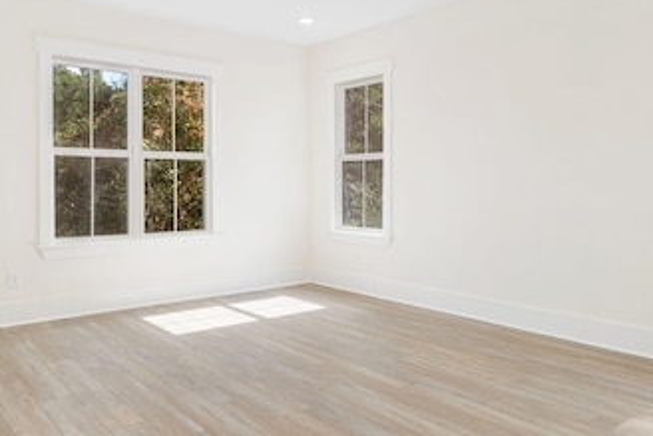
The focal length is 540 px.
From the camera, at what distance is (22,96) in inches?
172

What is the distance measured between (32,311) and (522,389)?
3.80 m

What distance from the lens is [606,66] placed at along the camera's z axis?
391 cm

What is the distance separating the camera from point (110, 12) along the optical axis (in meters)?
4.81

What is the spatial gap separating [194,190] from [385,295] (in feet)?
7.32

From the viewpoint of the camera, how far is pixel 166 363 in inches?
139

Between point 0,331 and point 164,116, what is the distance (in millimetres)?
2374

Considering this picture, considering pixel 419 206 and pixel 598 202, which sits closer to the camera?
pixel 598 202

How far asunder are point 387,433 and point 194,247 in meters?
3.39

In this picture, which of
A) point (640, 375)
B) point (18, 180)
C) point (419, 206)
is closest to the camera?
point (640, 375)

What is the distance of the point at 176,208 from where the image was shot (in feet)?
17.8

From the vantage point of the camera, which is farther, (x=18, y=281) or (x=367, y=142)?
(x=367, y=142)

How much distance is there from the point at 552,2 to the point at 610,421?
9.83 feet

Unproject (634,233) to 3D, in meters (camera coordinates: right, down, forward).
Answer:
(2.10, 0.10, 3.84)

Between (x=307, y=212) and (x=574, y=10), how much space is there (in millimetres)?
3488

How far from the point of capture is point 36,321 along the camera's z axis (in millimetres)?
4479

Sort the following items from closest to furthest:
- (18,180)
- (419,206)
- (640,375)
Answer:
(640,375) < (18,180) < (419,206)

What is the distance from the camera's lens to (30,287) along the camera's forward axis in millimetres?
4482

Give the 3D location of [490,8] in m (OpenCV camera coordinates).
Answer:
(1.37, -1.77, 4.56)

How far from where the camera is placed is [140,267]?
16.8ft

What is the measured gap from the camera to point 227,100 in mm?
5666

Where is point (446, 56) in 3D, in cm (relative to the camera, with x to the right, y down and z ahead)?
(108, -148, 492)

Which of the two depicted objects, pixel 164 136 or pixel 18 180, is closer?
pixel 18 180
